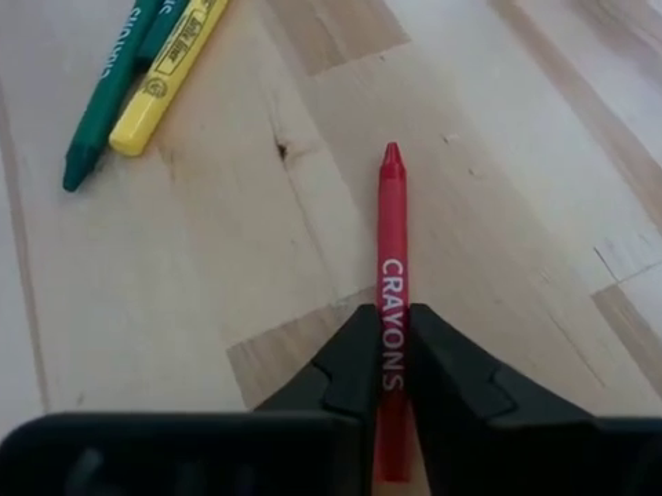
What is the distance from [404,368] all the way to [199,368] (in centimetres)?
3.6

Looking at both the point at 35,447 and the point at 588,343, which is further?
the point at 588,343

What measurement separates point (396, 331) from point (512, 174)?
40mm

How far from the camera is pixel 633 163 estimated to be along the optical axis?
8.7 cm

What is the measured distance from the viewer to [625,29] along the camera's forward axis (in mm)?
96

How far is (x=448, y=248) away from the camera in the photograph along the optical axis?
84 millimetres

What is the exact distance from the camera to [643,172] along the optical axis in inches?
3.41

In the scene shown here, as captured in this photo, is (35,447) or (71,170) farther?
(71,170)

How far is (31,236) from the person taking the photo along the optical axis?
3.42 inches

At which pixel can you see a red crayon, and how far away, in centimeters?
(390, 262), 8.2 centimeters

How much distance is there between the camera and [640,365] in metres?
0.07

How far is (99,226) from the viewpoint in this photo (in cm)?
8.8

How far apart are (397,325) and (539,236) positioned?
0.03 m

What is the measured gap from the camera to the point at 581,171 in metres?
0.09

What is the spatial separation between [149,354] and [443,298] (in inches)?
2.11

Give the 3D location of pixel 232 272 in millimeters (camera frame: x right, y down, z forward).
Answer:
(-18, 5, 84)

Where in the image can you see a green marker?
(108,99)

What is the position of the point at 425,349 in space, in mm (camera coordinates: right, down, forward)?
(14, 15, 65)

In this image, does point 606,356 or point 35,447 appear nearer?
point 35,447
